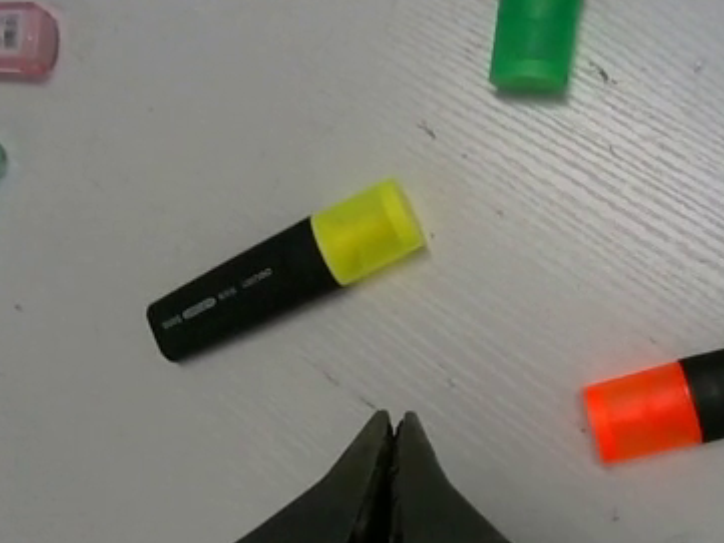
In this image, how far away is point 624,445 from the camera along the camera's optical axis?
0.779 feet

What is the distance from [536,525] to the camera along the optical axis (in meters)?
0.26

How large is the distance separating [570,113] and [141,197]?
0.532ft

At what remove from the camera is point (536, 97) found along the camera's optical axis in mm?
269

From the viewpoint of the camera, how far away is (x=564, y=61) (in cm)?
25.7

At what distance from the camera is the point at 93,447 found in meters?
0.31

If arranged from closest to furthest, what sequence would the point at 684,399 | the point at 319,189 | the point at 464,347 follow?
the point at 684,399
the point at 464,347
the point at 319,189

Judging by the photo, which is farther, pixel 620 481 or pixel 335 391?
pixel 335 391

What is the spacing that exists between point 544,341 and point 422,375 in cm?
4.4

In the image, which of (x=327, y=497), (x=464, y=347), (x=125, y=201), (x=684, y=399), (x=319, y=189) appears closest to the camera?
(x=327, y=497)

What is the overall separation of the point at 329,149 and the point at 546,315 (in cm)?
9.8

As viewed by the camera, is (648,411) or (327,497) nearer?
(327,497)

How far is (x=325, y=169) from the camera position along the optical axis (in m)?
0.29

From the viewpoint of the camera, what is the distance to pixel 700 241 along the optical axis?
24.9 cm

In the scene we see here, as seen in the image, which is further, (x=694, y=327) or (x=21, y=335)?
(x=21, y=335)

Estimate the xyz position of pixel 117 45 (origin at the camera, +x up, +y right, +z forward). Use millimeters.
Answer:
(86, -93, 319)

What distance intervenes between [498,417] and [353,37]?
0.474ft

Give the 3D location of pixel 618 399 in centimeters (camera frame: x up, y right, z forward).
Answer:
(-4.0, 8.1, 23.9)

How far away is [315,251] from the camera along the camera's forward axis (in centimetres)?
27.0

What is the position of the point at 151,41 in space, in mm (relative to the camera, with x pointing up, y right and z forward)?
(87, -79, 314)

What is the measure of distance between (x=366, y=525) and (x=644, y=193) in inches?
7.76

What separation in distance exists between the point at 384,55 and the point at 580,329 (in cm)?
11.9

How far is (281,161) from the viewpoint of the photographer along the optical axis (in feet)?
0.97
